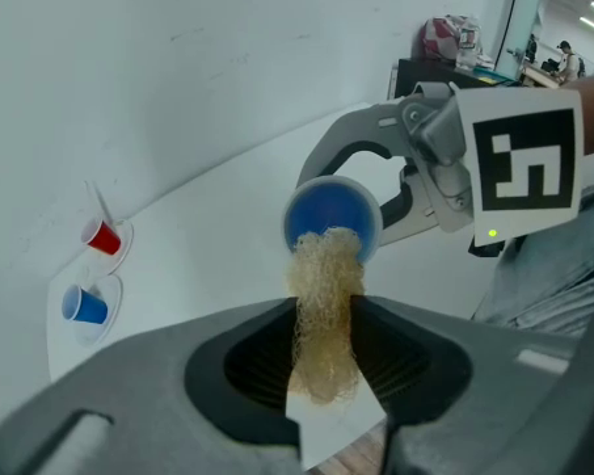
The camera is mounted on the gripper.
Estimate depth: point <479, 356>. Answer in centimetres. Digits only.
3.8
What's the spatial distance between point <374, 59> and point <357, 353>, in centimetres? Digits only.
79.2
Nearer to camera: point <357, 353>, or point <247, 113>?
point <357, 353>
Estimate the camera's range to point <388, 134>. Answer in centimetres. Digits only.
10.2
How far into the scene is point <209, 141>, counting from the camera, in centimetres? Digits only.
44.5
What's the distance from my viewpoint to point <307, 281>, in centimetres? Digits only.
10.9
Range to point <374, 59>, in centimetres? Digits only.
47.1
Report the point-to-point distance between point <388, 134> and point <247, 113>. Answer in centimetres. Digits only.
46.1
